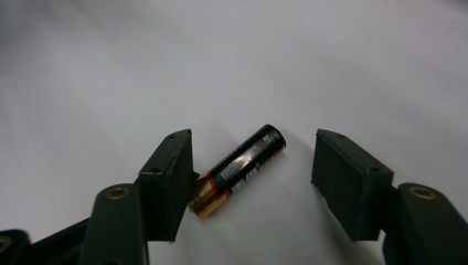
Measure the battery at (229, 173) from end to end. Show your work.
True size ~ 5.0 cm
Edges: (191, 209), (277, 130)
Size in pixels = sqrt((277 - 191)**2 + (209 - 130)**2) = 117 px
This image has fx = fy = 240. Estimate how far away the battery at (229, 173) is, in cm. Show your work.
Depth = focal length * true size / size in pixels = 240 * 5.0 / 117 = 10.3 cm
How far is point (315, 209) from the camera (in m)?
0.099
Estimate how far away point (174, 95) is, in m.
0.134
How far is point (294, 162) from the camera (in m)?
0.109
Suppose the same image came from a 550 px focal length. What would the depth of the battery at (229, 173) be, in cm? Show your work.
Depth = focal length * true size / size in pixels = 550 * 5.0 / 117 = 23.5 cm
